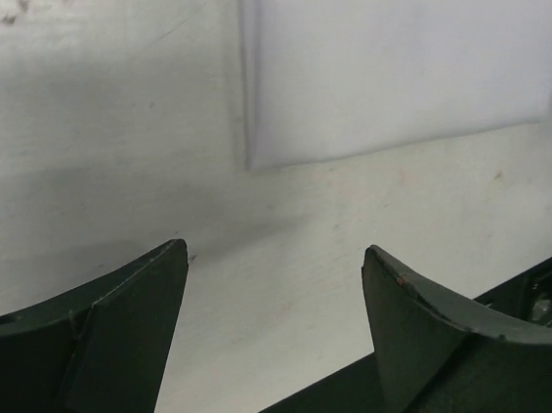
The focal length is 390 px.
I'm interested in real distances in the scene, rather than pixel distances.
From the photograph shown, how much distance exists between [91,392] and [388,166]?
0.600 feet

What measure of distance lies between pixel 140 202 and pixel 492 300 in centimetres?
31.9

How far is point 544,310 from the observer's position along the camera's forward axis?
14.58 inches

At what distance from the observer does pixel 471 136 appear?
0.248 m

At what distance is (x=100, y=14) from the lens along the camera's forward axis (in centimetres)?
12.9

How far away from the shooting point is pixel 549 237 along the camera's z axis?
1.155 feet

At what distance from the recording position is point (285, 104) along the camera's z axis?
0.173m

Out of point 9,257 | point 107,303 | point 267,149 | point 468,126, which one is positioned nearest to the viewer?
point 107,303

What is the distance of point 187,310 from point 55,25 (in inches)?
4.91

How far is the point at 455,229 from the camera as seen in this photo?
271 mm

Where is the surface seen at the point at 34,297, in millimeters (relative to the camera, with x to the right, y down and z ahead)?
(-91, 34, 146)

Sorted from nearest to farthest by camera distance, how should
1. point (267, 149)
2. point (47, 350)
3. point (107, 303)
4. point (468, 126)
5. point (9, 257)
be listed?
point (47, 350)
point (107, 303)
point (9, 257)
point (267, 149)
point (468, 126)

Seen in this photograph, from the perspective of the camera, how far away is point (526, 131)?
0.278m

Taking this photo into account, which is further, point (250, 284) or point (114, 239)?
point (250, 284)

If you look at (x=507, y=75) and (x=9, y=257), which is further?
(x=507, y=75)

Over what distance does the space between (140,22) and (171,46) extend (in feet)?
0.042

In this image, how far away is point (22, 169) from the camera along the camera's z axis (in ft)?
0.432

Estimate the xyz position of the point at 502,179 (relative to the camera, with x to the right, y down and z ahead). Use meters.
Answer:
(0.170, -0.021, 0.282)

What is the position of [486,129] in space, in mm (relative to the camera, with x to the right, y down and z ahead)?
(141, -52, 253)

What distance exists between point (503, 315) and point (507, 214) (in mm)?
262

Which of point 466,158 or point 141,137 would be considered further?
point 466,158

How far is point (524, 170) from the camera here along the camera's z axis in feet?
0.961

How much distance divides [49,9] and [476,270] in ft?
1.039
